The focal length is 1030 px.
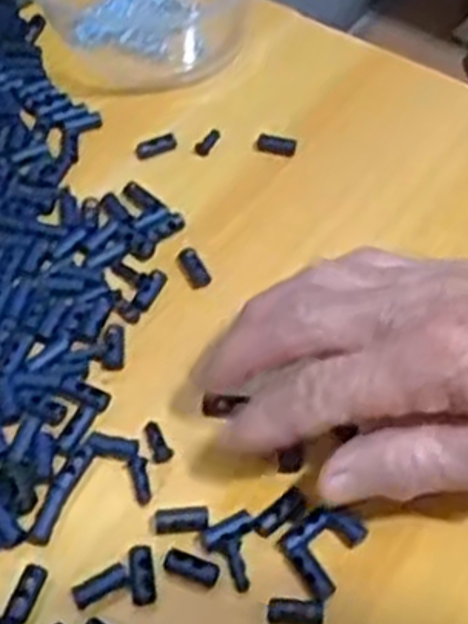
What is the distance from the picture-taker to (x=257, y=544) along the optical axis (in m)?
0.363

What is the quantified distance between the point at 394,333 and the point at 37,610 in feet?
0.480

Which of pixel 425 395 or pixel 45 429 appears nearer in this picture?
pixel 425 395

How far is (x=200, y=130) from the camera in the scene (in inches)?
19.39

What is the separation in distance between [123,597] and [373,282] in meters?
0.133

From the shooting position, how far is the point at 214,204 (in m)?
0.463

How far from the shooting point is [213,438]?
39.4cm

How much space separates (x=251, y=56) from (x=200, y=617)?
28.5cm

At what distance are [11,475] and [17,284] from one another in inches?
3.45

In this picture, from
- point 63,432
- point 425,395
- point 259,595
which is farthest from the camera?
point 63,432

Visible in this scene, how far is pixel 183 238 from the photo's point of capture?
1.475 ft

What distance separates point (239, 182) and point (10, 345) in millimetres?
129

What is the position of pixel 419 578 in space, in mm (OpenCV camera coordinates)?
(63, 89, 354)

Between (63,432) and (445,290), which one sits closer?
(445,290)

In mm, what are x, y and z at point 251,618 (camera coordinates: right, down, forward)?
(7, 99, 349)

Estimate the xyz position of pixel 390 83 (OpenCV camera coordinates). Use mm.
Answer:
(79, -116, 507)

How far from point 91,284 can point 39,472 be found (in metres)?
0.086

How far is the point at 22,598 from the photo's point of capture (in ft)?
1.165

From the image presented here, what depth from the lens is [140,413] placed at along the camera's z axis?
0.399 metres

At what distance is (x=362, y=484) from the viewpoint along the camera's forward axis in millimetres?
337

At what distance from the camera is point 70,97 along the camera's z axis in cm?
50.7

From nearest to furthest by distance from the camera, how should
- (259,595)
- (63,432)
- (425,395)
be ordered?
(425,395)
(259,595)
(63,432)
